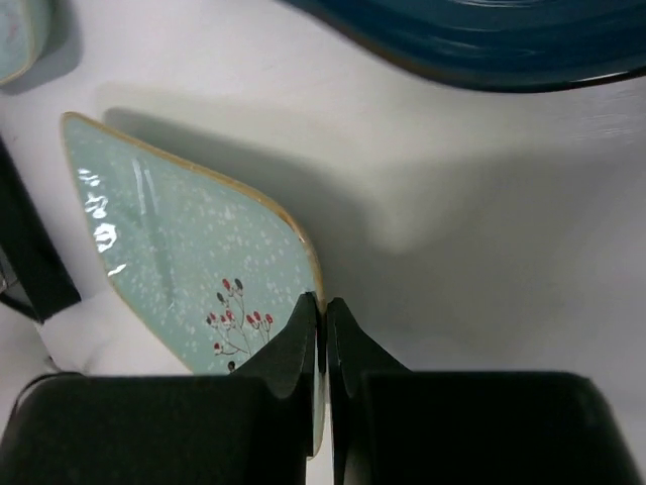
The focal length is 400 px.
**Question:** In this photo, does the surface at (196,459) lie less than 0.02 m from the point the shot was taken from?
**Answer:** No

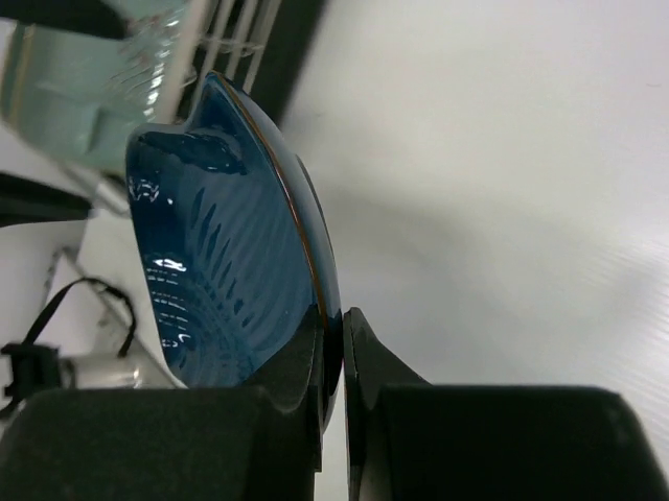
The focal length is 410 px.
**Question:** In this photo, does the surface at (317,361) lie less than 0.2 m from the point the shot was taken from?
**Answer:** Yes

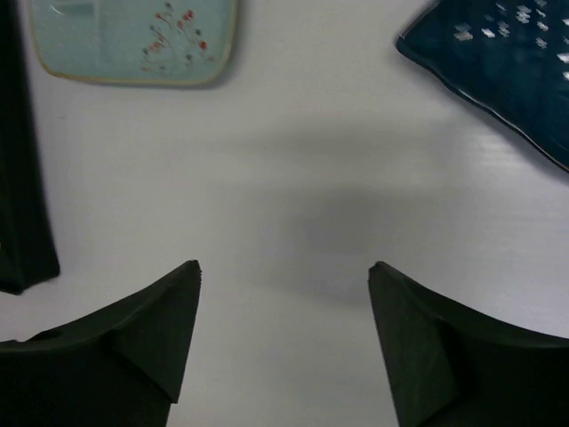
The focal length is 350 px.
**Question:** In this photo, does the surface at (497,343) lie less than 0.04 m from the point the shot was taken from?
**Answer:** No

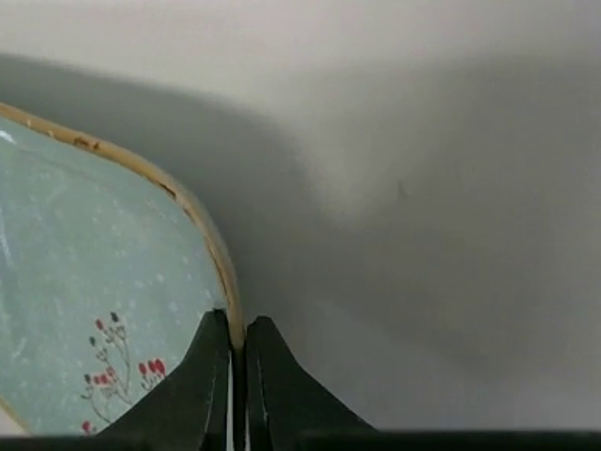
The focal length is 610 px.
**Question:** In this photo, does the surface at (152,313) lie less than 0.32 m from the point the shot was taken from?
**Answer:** Yes

